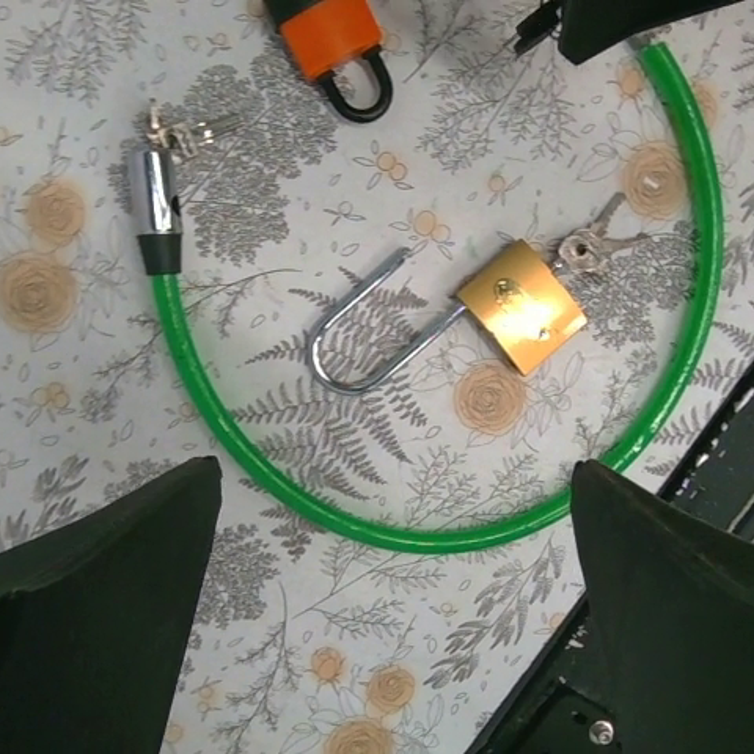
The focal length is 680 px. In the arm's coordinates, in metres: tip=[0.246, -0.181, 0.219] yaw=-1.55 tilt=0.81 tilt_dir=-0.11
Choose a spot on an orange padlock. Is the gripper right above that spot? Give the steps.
Orange padlock: at (330, 40)
Where the gripper would land: (348, 391)
Offset right in the picture ~ -0.009 m
Offset up in the picture ~ 0.167 m
Picture right, in the arm's axes = (cos(yaw), sin(yaw)) = (cos(-1.55), sin(-1.55)) = (0.021, -1.000)
Picture up, in the arm's axes = (-sin(yaw), cos(yaw)) = (1.000, 0.021)
Move = offset right * picture right + offset up * picture up = -0.009 * (0.021, -1.000) + 0.167 * (1.000, 0.021) = (0.167, 0.013) m
Goal = tip + move = (0.246, -0.181) + (0.167, 0.013) = (0.413, -0.168) m
Length of the move = sqrt(0.167**2 + 0.013**2) = 0.168 m
Lined up (within 0.02 m)? 0.168 >= 0.02, so no
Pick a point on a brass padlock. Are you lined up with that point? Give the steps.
Brass padlock: at (522, 305)
Where the gripper would land: (348, 391)
Offset right in the picture ~ 0.089 m
Offset up in the picture ~ 0.044 m
Picture right, in the arm's axes = (cos(yaw), sin(yaw)) = (cos(-1.55), sin(-1.55)) = (0.021, -1.000)
Picture up, in the arm's axes = (-sin(yaw), cos(yaw)) = (1.000, 0.021)
Move = offset right * picture right + offset up * picture up = 0.089 * (0.021, -1.000) + 0.044 * (1.000, 0.021) = (0.046, -0.088) m
Goal = tip + move = (0.246, -0.181) + (0.046, -0.088) = (0.292, -0.269) m
Length of the move = sqrt(0.046**2 + (-0.088)**2) = 0.099 m
Lined up (within 0.02 m)? 0.099 >= 0.02, so no
